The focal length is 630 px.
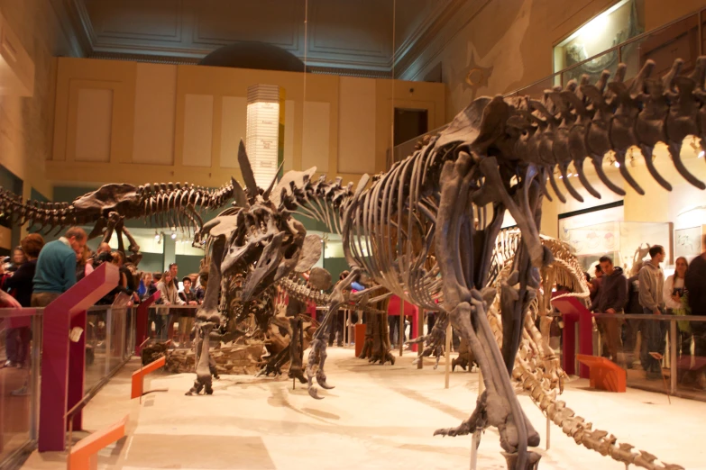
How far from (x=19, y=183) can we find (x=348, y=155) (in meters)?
8.04

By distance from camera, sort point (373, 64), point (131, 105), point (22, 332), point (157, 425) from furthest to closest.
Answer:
point (373, 64) → point (131, 105) → point (157, 425) → point (22, 332)

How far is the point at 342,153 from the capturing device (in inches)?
675

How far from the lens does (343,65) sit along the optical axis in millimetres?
18891

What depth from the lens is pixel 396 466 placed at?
4.21 meters

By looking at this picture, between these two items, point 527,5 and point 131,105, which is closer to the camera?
point 527,5

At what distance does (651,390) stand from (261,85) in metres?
8.97

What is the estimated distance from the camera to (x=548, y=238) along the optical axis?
8.58 metres

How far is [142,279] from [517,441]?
10.6 m

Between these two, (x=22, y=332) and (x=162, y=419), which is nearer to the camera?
(x=22, y=332)

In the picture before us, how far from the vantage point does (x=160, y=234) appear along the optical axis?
15992mm

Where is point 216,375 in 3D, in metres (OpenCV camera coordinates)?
(-1.72, 1.77, 8.00)

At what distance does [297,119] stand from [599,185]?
848 centimetres

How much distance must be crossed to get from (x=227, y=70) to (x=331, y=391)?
451 inches

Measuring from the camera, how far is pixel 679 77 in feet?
8.19

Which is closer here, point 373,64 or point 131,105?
point 131,105

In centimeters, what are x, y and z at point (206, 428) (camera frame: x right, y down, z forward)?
(-125, 164, 536)

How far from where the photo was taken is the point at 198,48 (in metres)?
18.1

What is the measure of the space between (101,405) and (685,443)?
5247 mm

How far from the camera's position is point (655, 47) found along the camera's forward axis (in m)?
7.69

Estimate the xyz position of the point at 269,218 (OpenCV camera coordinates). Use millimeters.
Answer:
(-840, -167, 6328)

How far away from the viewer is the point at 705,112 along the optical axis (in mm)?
2408

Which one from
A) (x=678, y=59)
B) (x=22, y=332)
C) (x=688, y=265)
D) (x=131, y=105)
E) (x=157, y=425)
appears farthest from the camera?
(x=131, y=105)
